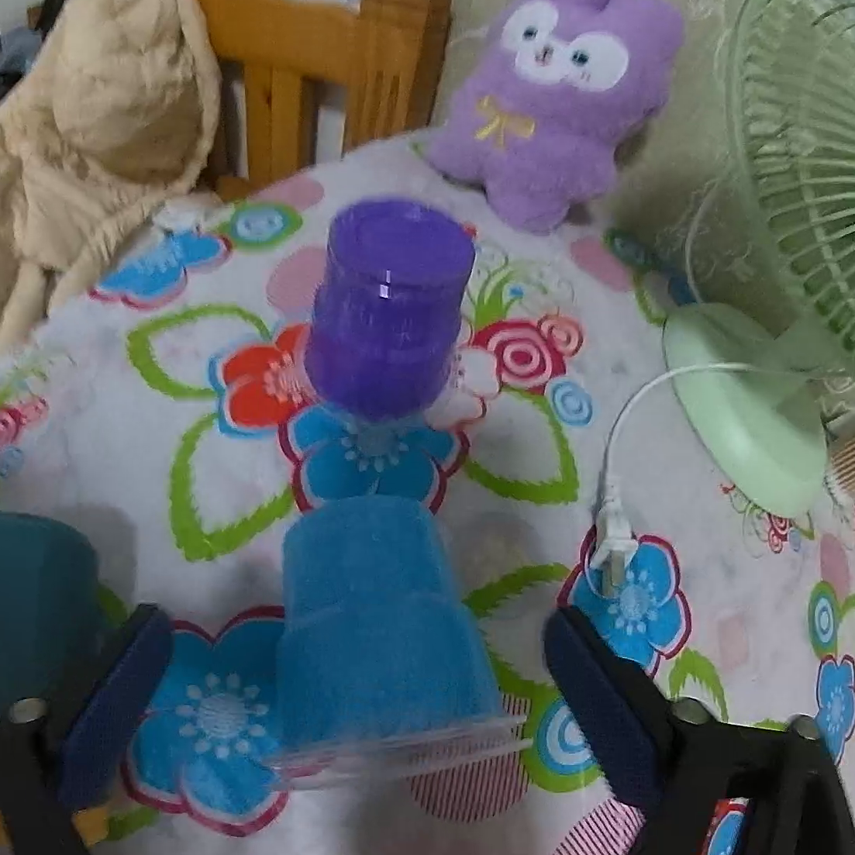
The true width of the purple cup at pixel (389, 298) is 55 millimetres.
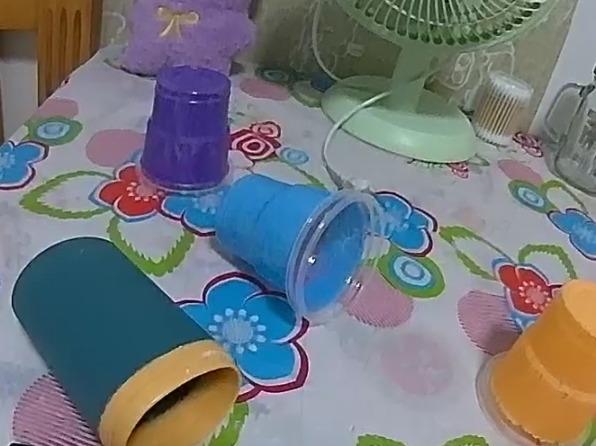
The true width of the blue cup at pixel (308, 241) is 61 millimetres.
